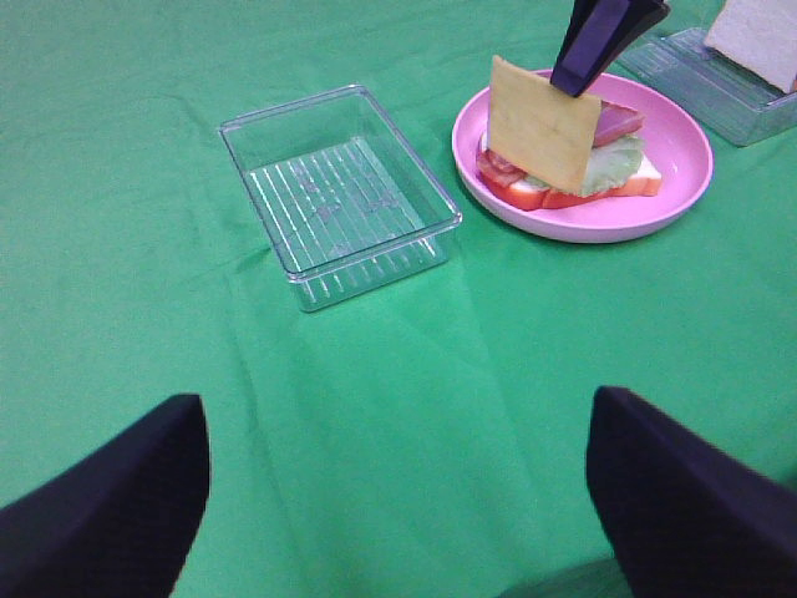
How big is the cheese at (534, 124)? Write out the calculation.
Physical size ≈ 8.5 cm
Opposite edges: (489, 107), (590, 147)
Size in pixels = √((590 - 489)² + (147 - 107)²) = 109 px
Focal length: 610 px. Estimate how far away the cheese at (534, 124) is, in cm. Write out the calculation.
Depth = focal length · physical size / size in pixels = 610 · 8.5 / 109 = 47.6 cm
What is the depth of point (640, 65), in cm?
62.4
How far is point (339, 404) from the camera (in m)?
0.396
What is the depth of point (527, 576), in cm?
33.0
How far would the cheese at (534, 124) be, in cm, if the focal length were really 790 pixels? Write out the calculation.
Depth = focal length · physical size / size in pixels = 790 · 8.5 / 109 = 61.6 cm
